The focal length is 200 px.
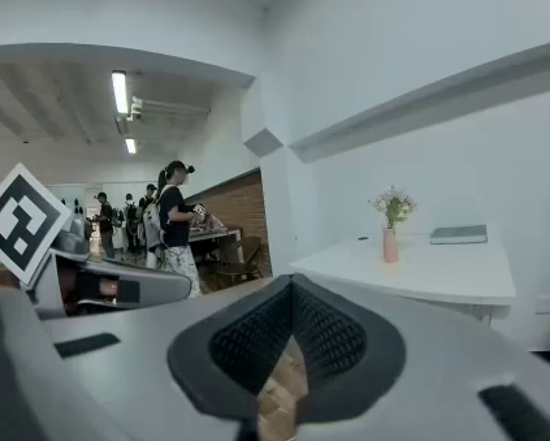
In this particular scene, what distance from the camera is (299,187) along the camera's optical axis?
1.555 metres

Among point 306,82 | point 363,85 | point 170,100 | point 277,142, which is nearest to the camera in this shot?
point 363,85

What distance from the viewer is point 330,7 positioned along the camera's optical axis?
0.841 m

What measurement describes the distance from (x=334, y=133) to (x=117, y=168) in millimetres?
6454

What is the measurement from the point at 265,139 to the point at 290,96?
0.412 m

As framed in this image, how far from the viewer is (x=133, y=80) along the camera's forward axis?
7.749ft

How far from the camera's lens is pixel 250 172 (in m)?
2.274

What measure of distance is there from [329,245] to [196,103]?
149.88 inches

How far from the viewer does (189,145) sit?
4739 mm

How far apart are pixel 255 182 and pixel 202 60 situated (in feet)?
4.837

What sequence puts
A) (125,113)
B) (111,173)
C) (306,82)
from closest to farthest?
(306,82)
(125,113)
(111,173)

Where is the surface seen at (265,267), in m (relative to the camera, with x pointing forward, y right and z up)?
(2.427, -0.113, -0.574)

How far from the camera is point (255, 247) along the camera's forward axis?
7.038 feet

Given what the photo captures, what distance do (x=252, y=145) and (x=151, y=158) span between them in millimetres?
5493

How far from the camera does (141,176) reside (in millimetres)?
5364

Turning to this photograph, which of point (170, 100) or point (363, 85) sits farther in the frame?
point (170, 100)

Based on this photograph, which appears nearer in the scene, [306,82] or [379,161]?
[379,161]

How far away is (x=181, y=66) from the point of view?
3.890ft

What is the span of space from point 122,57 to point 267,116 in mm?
1234

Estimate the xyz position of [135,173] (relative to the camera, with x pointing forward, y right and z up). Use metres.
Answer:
(5.281, -4.317, 1.264)

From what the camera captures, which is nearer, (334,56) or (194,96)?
(334,56)

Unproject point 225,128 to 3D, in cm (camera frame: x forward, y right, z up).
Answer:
(269.1, -76.9, 136.4)

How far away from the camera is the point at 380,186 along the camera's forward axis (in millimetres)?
1083
